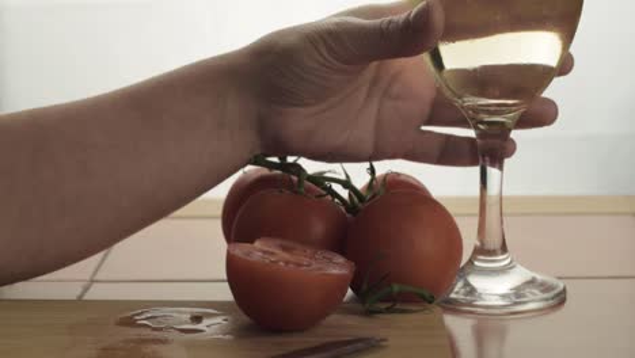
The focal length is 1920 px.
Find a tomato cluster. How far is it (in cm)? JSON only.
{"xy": [331, 244], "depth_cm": 113.4}
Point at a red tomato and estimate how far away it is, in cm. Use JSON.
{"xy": [286, 282], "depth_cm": 103.7}
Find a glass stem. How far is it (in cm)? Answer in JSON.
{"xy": [491, 201], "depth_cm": 114.3}
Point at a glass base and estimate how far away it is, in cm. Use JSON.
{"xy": [502, 290], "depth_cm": 112.6}
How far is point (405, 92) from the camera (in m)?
1.26
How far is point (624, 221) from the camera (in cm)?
138.9
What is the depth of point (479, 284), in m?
1.13
